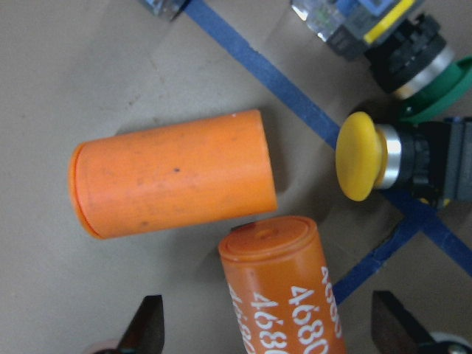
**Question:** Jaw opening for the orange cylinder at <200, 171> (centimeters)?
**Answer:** 4.2 centimetres

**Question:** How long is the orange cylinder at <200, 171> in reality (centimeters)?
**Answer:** 7.9 centimetres

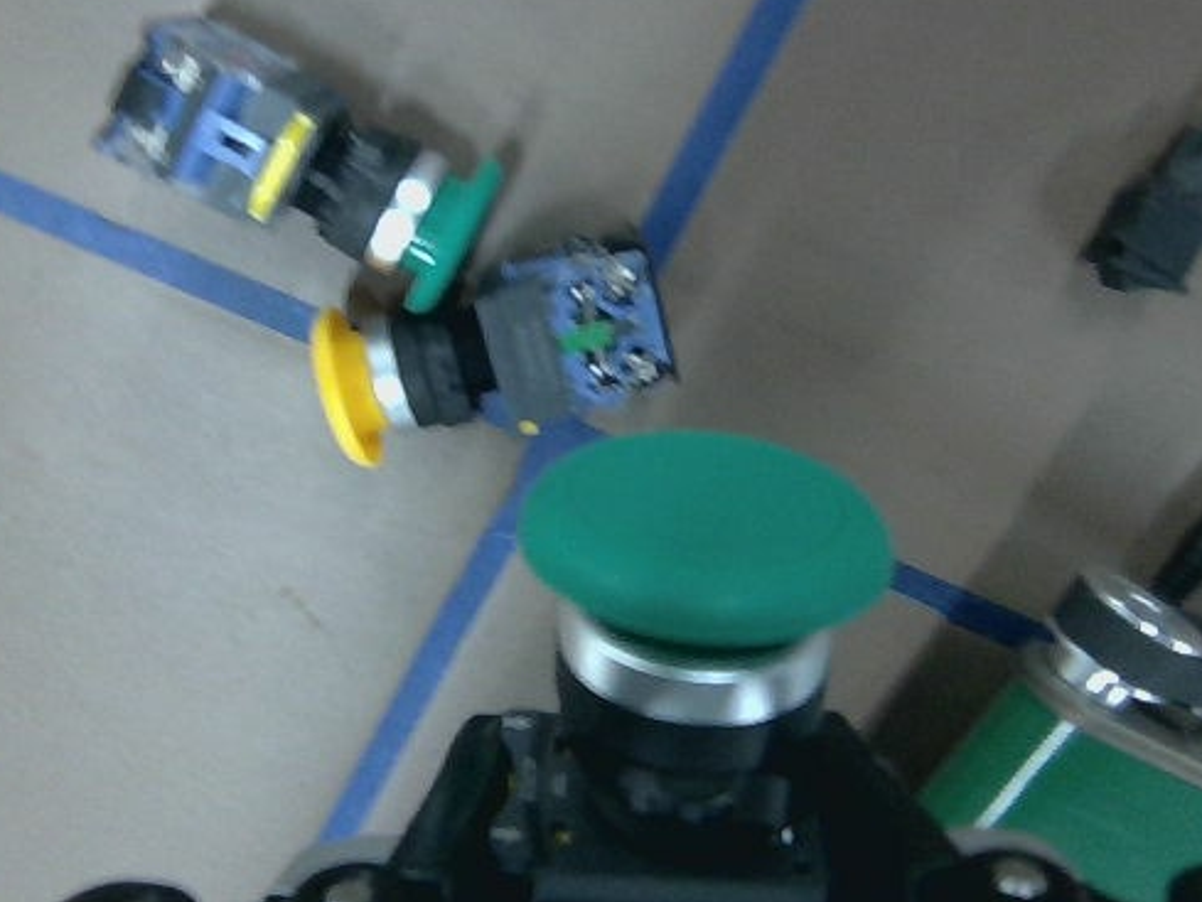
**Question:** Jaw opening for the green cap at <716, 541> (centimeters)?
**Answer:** 3.9 centimetres

